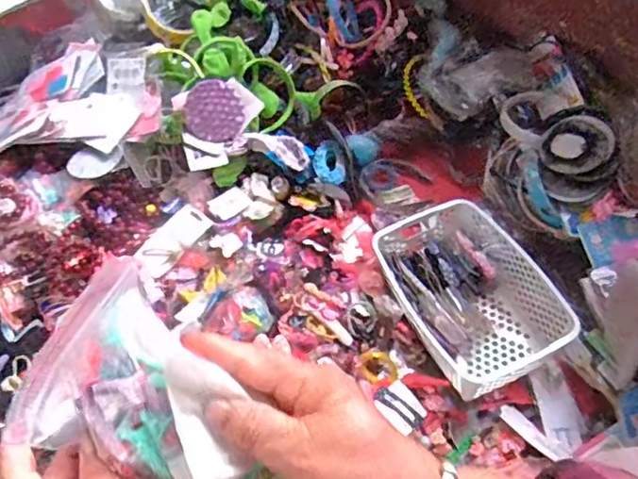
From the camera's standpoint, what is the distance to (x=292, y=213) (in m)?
1.017

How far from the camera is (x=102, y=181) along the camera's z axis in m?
0.978

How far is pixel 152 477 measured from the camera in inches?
11.16

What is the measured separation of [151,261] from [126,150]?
0.195 meters

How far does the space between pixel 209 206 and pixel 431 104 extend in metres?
0.492

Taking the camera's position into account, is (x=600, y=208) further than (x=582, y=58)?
No

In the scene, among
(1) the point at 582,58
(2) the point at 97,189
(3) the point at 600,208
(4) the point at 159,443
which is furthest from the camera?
(1) the point at 582,58

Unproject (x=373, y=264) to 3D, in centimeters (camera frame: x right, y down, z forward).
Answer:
(9.2, 4.2, 96.8)

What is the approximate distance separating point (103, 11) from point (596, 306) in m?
1.036

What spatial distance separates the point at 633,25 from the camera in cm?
104.4

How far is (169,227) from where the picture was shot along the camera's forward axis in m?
0.958

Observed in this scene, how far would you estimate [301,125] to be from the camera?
106.9 centimetres

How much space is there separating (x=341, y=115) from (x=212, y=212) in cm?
36.7

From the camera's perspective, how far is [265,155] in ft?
3.322

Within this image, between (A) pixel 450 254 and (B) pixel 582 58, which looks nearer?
(A) pixel 450 254

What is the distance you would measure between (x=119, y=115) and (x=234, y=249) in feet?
1.047

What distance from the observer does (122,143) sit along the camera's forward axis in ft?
3.146

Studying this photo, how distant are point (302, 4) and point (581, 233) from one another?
651mm

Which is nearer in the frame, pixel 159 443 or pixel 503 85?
pixel 159 443

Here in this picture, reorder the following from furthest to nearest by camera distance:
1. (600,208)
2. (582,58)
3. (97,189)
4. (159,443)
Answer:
1. (582,58)
2. (97,189)
3. (600,208)
4. (159,443)

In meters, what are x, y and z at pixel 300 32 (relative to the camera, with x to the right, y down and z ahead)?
(-0.036, -0.401, 1.111)

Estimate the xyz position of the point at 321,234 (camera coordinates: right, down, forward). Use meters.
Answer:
(0.004, -0.009, 1.002)

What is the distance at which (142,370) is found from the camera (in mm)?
290
